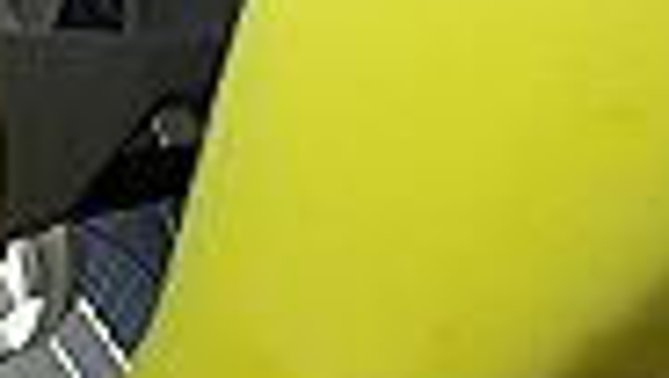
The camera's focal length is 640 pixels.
Which is the closer of the two, pixel (127, 47) or pixel (163, 10)? -> pixel (127, 47)
Of pixel (25, 338) and pixel (170, 76), which is a longer way from the camera? -> pixel (25, 338)
What distance is pixel (25, 3) from the camera at, in centimetres? -> 113.7cm
For this photo, is pixel (39, 367) or pixel (76, 112) closer to the camera? -> pixel (76, 112)
Please determine how far apart pixel (163, 10) and pixel (76, 112) are. Measure in centimetres. -> 45.9cm
Distance between pixel (25, 338) and pixel (170, 76) please
Measure in centimetres. -> 57.7cm
